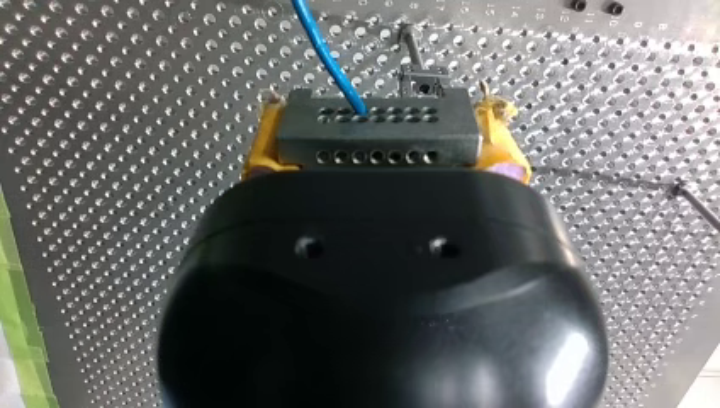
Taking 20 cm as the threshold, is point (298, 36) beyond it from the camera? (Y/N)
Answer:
Y
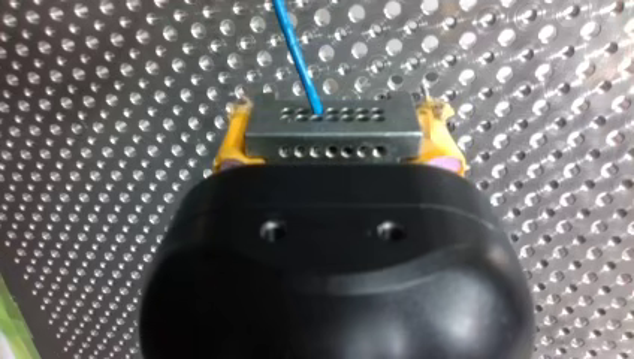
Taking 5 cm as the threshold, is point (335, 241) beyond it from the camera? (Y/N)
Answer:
Y
